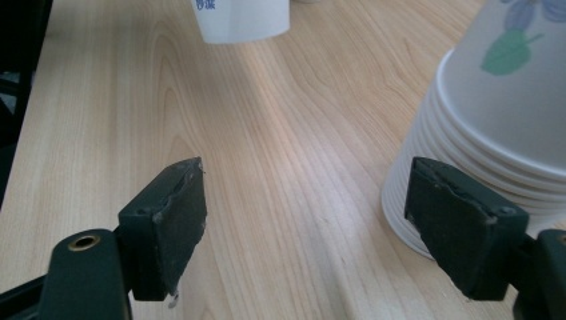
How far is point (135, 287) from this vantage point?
0.070 metres

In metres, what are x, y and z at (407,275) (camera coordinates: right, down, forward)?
(0.070, 0.063, 0.159)

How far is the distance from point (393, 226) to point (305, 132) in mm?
91

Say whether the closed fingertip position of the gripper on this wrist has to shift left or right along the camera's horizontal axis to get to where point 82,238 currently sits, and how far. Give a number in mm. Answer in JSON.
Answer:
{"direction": "left", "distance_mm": 54}

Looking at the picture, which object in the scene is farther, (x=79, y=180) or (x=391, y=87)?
(x=391, y=87)

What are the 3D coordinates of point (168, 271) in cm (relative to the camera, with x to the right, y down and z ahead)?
(-2.7, 2.7, 7.0)

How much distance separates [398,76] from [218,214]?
188mm

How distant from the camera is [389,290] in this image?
156mm

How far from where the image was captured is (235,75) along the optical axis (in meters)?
0.263

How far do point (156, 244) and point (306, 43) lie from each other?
0.855 ft

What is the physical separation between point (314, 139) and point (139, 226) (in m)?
0.164

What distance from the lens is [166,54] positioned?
0.944ft

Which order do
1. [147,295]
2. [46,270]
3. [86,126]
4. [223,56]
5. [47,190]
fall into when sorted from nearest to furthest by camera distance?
[147,295] → [46,270] → [47,190] → [86,126] → [223,56]

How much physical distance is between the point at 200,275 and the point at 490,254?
0.145m

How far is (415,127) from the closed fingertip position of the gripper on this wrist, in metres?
0.056

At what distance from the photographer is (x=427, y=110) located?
117mm

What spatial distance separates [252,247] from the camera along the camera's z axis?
174 mm

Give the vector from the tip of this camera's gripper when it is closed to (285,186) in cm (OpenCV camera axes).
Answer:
(-0.7, 0.9, 8.3)

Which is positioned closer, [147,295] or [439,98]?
[147,295]

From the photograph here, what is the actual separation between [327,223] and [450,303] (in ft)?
0.247

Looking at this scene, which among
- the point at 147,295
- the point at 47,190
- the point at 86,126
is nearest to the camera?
the point at 147,295

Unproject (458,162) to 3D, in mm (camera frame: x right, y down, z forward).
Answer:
(58, 0, 95)

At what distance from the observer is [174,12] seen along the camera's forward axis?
331 millimetres

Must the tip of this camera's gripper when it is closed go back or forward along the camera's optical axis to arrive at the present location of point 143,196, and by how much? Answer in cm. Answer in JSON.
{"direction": "back", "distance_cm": 3.9}

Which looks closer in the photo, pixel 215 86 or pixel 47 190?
pixel 47 190

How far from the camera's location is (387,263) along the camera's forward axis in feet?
0.536

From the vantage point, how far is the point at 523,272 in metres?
0.064
